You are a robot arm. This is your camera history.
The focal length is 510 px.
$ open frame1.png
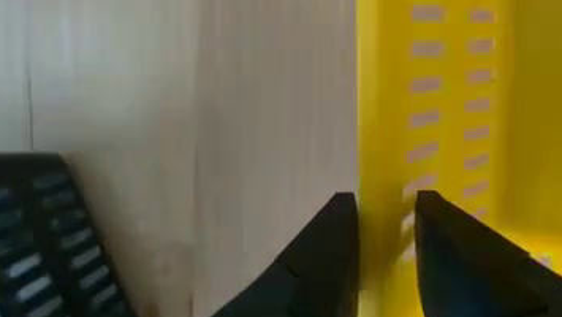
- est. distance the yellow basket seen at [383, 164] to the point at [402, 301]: 0.030 meters
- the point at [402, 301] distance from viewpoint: 0.101 meters
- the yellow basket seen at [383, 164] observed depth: 0.091 meters
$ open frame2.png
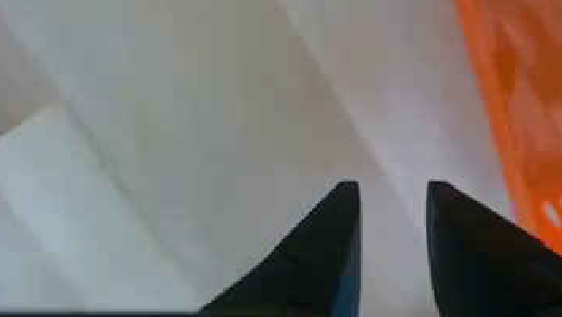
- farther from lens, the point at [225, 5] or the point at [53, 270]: the point at [53, 270]
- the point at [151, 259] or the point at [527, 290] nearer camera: the point at [527, 290]
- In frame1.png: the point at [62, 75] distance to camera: 0.183 meters
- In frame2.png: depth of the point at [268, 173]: 0.203 meters
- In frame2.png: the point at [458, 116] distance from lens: 0.188 meters
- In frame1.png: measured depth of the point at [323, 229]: 0.083 meters
